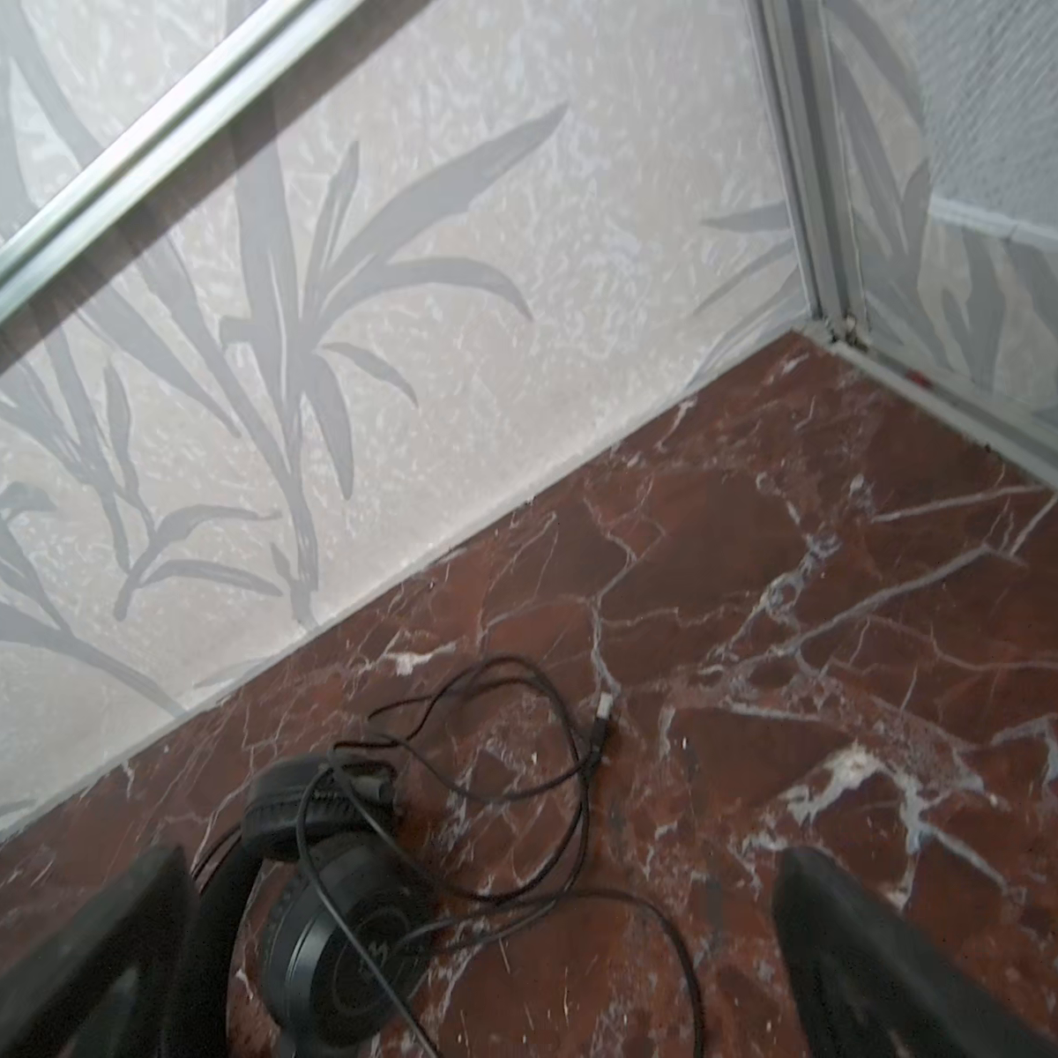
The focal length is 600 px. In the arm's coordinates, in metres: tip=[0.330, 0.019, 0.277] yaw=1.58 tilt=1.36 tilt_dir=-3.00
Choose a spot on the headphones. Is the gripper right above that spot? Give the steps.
Headphones: at (322, 989)
Where the gripper would land: below the image
Gap right in the image ≈ -0.201 m
Gap up in the image ≈ 0.049 m
Image right, in the arm's axes = (cos(yaw), sin(yaw)) = (cos(1.58), sin(1.58)) = (-0.009, 1.000)
Image up, in the arm's axes = (-sin(yaw), cos(yaw)) = (-1.000, -0.009)
Move = gap right × image right + gap up × image up = -0.201 × (-0.009, 1.000) + 0.049 × (-1.000, -0.009) = (-0.047, -0.201) m
New position = tip + move = (0.330, 0.019) + (-0.047, -0.201) = (0.283, -0.182) m
Length of the move = √((-0.047)² + (-0.201)²) = 0.206 m
Lined up (within 0.02 m)? 0.206 ≥ 0.02, so no
